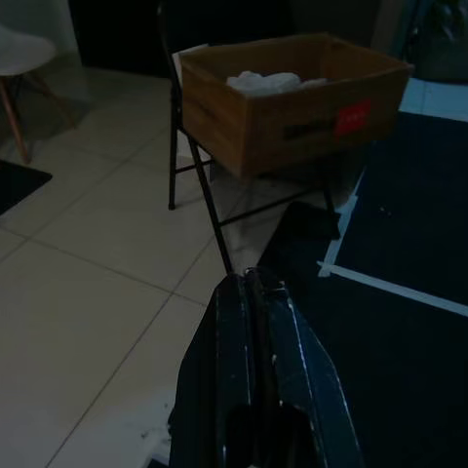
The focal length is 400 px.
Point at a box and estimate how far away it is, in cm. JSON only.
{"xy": [263, 134], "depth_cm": 77.9}
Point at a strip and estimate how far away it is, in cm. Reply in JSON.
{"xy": [466, 311], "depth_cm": 101.5}
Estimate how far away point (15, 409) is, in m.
0.874
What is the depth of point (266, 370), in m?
0.069
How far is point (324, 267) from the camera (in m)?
1.142
